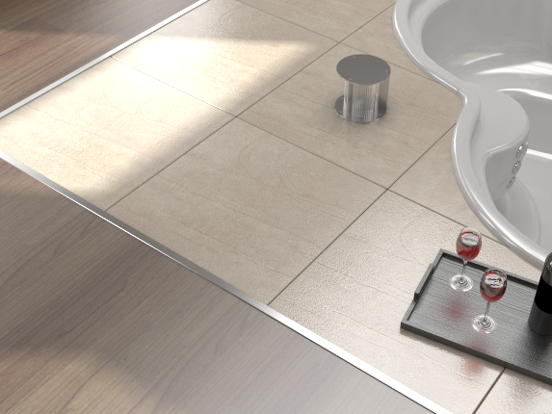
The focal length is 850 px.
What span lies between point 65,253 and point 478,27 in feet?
6.18

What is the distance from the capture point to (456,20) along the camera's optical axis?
3102 millimetres

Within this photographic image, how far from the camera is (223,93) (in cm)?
247

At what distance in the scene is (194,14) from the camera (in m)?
2.80

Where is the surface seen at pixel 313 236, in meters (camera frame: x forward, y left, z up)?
(2.03, -0.09, -0.07)

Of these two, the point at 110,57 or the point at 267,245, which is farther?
the point at 110,57

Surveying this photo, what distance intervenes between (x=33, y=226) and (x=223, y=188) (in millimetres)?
457

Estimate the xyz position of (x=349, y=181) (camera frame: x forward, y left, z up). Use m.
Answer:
(2.18, -0.19, 0.07)

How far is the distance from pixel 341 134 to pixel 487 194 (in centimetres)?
43

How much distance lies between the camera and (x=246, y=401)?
5.56ft

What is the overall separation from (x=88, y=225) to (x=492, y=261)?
0.96 meters

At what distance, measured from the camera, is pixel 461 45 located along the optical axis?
320 centimetres

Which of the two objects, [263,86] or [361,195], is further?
[263,86]

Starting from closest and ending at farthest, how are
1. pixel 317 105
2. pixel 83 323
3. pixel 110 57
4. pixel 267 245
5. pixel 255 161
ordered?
1. pixel 83 323
2. pixel 267 245
3. pixel 255 161
4. pixel 317 105
5. pixel 110 57

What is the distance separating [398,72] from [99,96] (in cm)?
87

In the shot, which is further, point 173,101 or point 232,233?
point 173,101

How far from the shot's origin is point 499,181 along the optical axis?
2.44m

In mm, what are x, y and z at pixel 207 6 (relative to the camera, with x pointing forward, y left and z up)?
(2841, 224, 662)

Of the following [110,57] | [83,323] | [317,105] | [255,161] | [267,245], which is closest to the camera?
[83,323]

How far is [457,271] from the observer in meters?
1.93

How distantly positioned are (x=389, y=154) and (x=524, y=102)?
1.15 m

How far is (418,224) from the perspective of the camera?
2.06m

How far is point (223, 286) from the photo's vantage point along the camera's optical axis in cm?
192
